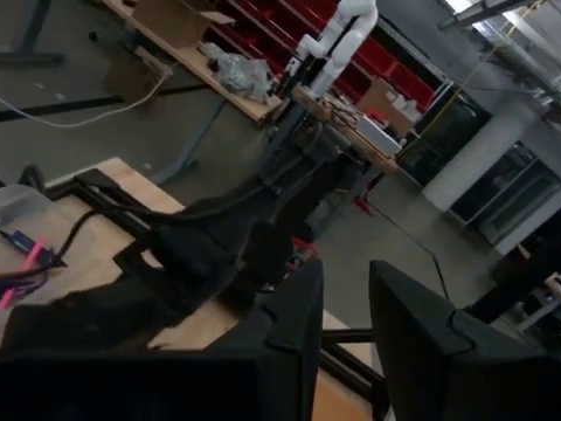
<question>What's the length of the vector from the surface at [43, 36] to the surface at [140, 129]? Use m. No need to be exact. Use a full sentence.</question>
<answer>The surface at [43, 36] and the surface at [140, 129] are 1.09 metres apart.</answer>
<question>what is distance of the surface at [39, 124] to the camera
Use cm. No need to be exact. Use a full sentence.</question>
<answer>The depth of the surface at [39, 124] is 230 centimetres.</answer>
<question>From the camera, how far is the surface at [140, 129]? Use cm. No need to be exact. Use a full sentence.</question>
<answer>The surface at [140, 129] has a depth from the camera of 295 centimetres.</answer>
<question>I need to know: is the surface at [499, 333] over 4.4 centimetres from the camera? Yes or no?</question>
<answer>Yes</answer>
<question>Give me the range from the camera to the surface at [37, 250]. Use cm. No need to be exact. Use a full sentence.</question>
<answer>Seen from the camera, the surface at [37, 250] lies at a depth of 59 centimetres.</answer>
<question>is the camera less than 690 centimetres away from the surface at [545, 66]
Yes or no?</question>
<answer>Yes</answer>
